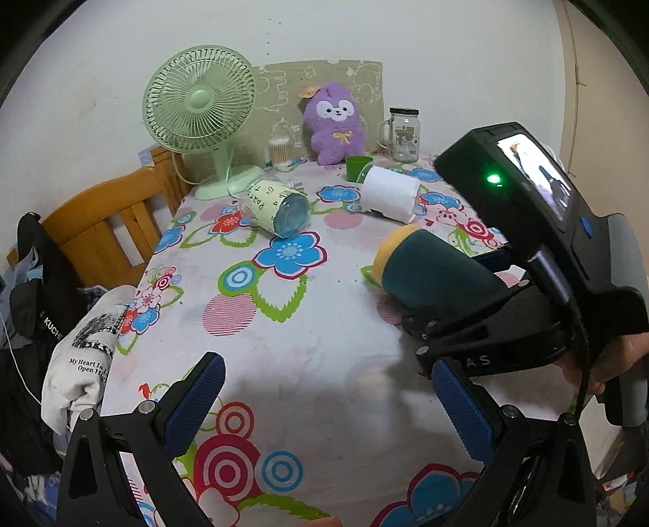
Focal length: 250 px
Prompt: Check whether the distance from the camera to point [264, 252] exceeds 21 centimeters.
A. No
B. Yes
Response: B

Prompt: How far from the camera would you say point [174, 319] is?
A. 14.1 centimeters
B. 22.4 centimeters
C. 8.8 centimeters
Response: B

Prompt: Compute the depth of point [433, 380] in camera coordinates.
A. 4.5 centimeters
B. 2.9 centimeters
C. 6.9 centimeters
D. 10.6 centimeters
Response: D

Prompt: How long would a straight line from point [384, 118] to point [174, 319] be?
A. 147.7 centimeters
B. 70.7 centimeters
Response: B

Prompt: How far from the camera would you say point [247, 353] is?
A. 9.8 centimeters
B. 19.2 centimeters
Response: B

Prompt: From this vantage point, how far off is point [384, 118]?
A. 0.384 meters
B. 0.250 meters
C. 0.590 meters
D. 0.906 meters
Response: C

